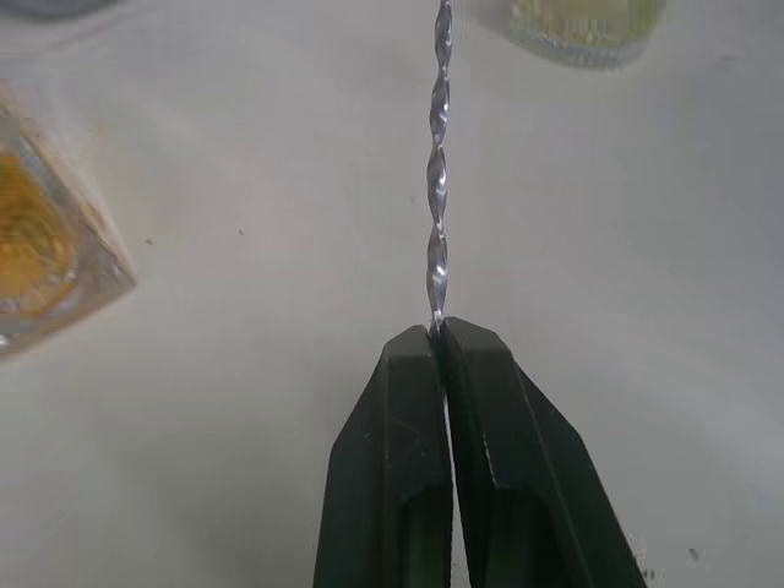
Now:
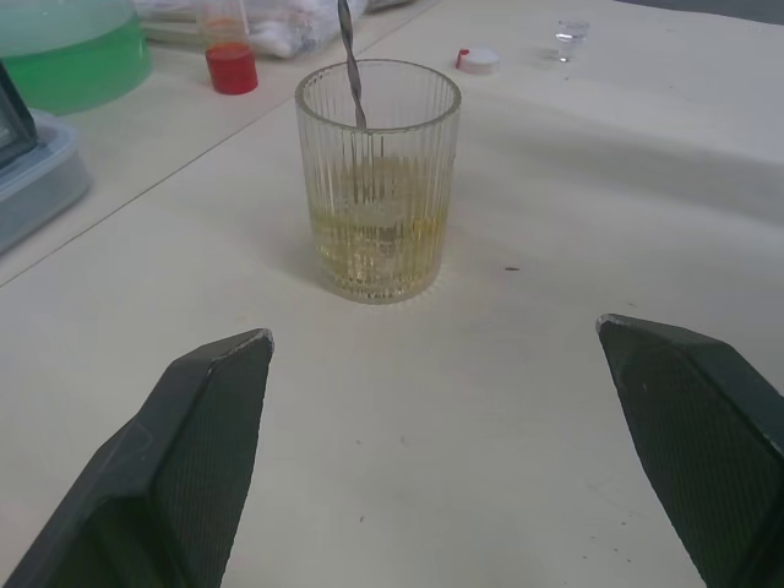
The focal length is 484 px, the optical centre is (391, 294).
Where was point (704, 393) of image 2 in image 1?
on the gripper
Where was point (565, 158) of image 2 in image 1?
out of view
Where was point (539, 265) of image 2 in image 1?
[753, 64]
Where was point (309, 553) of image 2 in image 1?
[504, 239]
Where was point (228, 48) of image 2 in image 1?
out of view
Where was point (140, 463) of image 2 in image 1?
on the gripper
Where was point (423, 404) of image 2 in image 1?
[618, 154]
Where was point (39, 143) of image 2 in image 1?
out of view
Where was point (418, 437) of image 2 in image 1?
[612, 178]
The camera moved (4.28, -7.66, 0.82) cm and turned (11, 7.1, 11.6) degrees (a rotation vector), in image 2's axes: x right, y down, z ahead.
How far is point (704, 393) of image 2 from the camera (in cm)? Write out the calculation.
Same point in image 1: it moves with the camera, so can't triangulate
Depth by eye ≈ 6.8 cm
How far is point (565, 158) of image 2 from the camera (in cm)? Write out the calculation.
Same point in image 1: out of view, so can't triangulate
Depth by eye ≈ 32.6 cm
